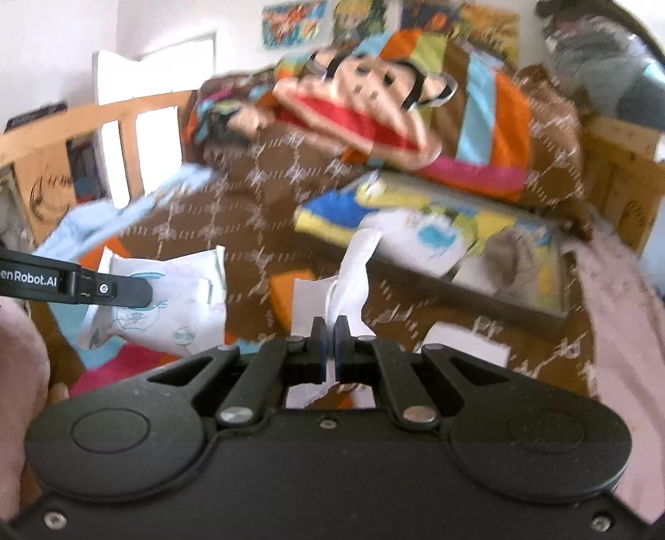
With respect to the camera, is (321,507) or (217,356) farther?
(217,356)

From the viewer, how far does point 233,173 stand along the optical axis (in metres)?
0.453

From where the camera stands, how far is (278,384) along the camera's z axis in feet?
0.238

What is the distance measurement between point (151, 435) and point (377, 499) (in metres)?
0.043

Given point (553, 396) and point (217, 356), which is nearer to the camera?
point (553, 396)

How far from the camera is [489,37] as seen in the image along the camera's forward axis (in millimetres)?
971

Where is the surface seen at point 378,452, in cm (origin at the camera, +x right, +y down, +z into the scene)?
(0.8, 3.5, 4.8)

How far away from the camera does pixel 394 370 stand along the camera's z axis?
0.245 ft

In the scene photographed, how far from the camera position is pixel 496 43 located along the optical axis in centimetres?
97.3

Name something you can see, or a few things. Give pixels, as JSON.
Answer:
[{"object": "monkey-face plush pillow", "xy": [366, 108]}, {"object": "white tissue sheet", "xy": [358, 266]}, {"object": "pink cloth", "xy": [623, 312]}]

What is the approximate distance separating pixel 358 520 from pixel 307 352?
64 mm

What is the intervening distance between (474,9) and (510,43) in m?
0.220

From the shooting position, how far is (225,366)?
0.076m

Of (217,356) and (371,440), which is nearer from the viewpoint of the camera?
(371,440)

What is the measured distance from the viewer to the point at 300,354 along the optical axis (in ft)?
0.310

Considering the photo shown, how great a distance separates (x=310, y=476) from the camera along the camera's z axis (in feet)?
0.140

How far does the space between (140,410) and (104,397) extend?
0.039ft

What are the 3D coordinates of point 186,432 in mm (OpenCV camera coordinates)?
(-29, 34, 49)
